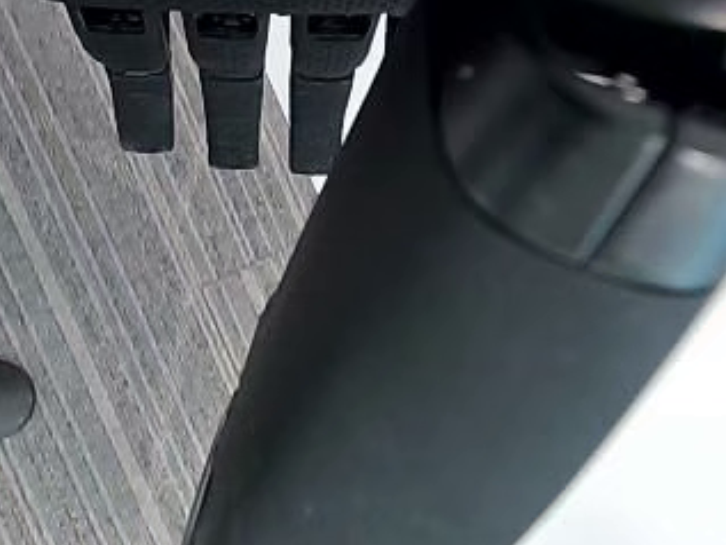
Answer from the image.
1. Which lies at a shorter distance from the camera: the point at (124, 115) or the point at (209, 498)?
The point at (209, 498).
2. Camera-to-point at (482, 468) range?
Looks like 64 millimeters.
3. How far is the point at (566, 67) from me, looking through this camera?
Its depth is about 46 millimeters.
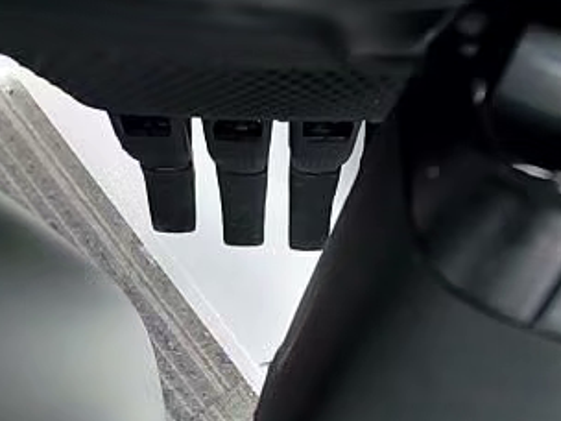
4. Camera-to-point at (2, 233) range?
Looks like 80 millimeters.
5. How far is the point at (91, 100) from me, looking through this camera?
Its depth is about 77 millimeters.
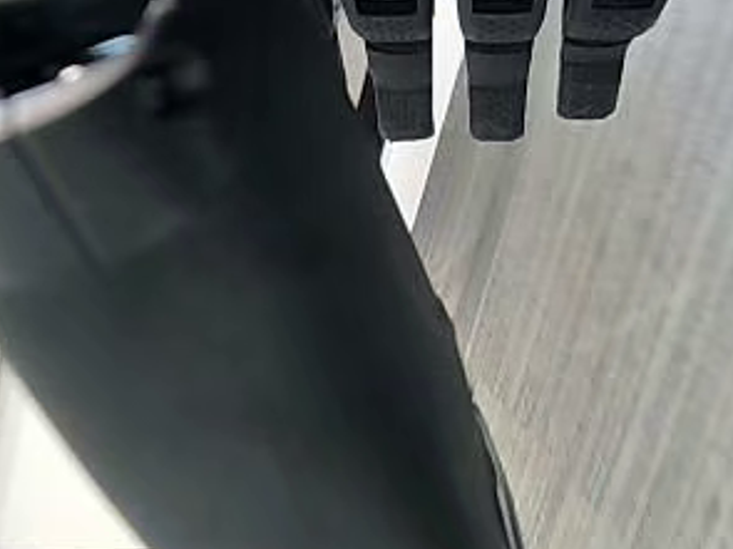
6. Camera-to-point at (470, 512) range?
Looks like 70 millimeters.
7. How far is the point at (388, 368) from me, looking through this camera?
Its depth is about 61 millimeters.
